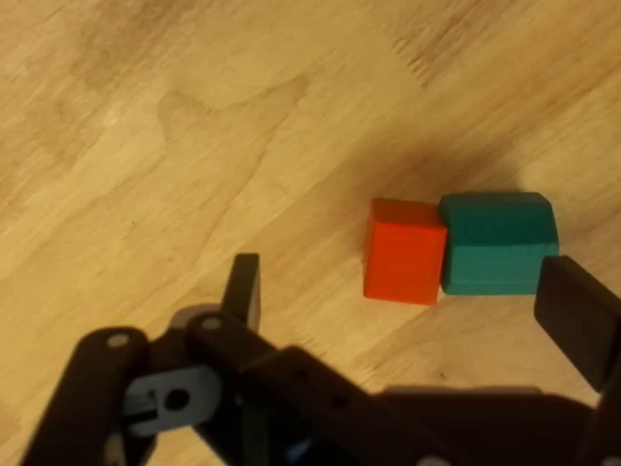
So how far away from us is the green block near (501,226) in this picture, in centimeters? 19.0 cm
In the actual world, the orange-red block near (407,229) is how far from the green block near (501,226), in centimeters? 3.4 cm
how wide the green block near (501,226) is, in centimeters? 3.8 cm
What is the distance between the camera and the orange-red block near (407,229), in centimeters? 19.1 cm
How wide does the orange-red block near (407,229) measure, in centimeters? 2.8 cm
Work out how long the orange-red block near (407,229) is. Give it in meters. 0.041 m
